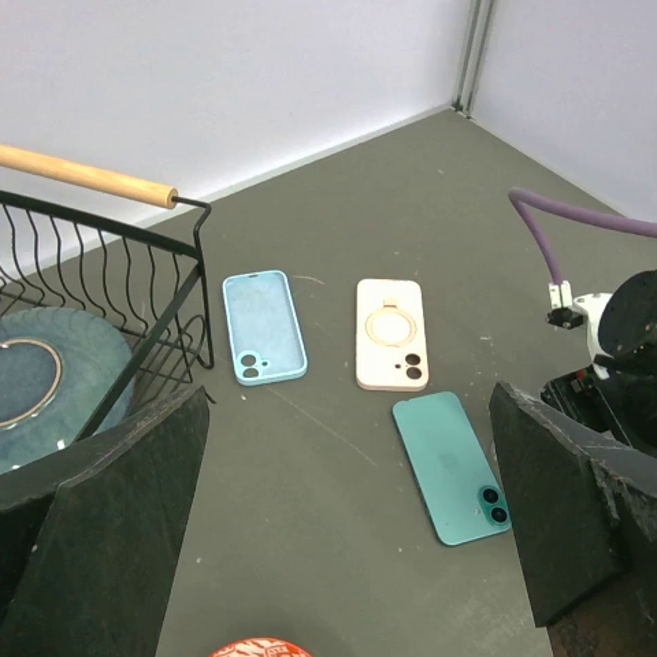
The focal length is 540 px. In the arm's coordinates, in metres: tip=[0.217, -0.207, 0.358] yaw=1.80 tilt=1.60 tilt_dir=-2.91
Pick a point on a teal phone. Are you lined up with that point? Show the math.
Teal phone: at (463, 496)
Spot straight below the gripper: (332, 654)
Offset right in the picture ≈ 0.113 m
Offset up in the picture ≈ 0.125 m
Picture right, in the arm's axes = (cos(yaw), sin(yaw)) = (cos(1.80), sin(1.80)) = (-0.227, 0.974)
Picture up, in the arm's axes = (-sin(yaw), cos(yaw)) = (-0.974, -0.227)
Move = offset right · picture right + offset up · picture up = 0.113 · (-0.227, 0.974) + 0.125 · (-0.974, -0.227) = (-0.147, 0.082) m
Goal = tip + move = (0.217, -0.207) + (-0.147, 0.082) = (0.070, -0.125) m
Distance to move = √((-0.147)² + 0.082²) = 0.168 m
Lined up (within 0.02 m)? 0.168 ≥ 0.02, so no
